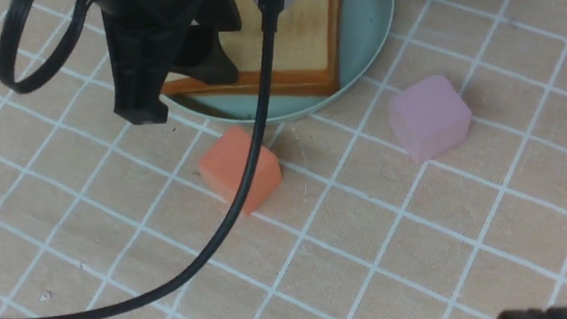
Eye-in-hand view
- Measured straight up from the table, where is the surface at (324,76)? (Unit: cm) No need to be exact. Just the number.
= 4
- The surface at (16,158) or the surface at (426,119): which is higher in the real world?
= surface at (426,119)
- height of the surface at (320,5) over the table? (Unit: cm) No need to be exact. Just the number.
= 5
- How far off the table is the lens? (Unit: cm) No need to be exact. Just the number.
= 41
